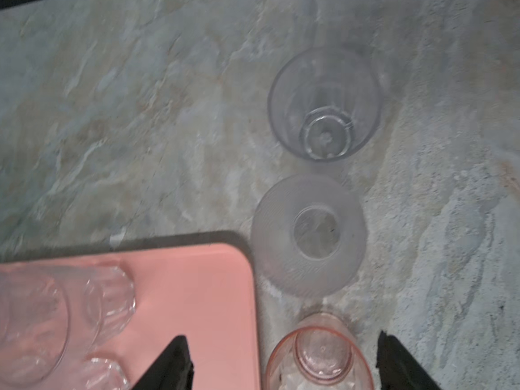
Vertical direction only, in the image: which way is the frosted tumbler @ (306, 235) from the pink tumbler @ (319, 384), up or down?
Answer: up
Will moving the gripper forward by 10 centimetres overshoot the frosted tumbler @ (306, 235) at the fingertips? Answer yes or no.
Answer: no
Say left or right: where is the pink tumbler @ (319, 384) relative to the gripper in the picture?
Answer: right
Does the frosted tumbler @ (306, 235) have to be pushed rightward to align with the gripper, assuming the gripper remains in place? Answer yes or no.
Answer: no
